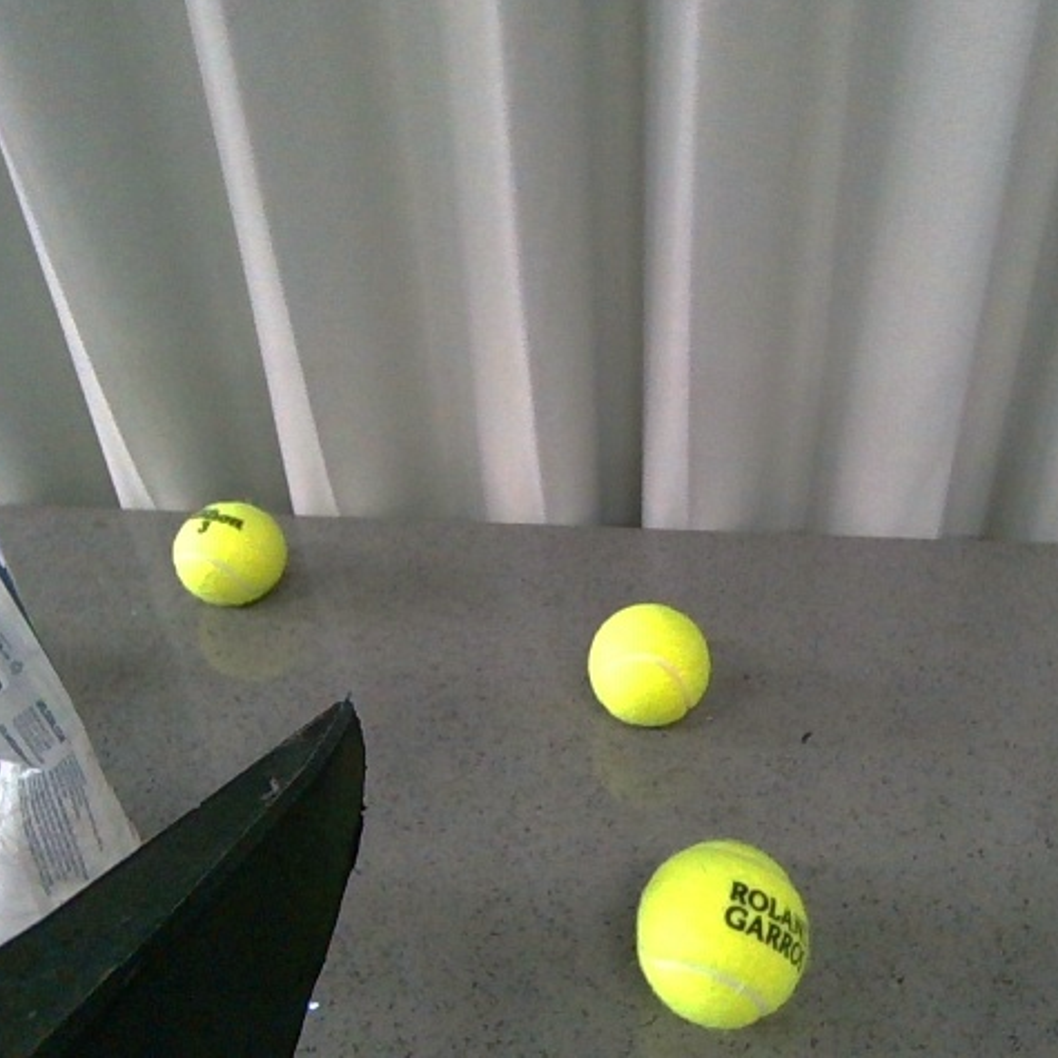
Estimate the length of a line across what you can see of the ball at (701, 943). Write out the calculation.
True size: about 6.7 cm
Edge pixels: (644, 973), (799, 895)
Apparent size = sqrt((799 - 644)^2 + (973 - 895)^2) = 174 px
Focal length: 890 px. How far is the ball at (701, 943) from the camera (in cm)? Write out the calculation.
Depth = focal length * true size / apparent size = 890 * 6.7 / 174 = 34.3 cm
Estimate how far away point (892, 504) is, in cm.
69.1
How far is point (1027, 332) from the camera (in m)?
0.654
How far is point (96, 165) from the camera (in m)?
0.593
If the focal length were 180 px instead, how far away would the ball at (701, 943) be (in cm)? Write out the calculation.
Depth = focal length * true size / apparent size = 180 * 6.7 / 174 = 6.9 cm
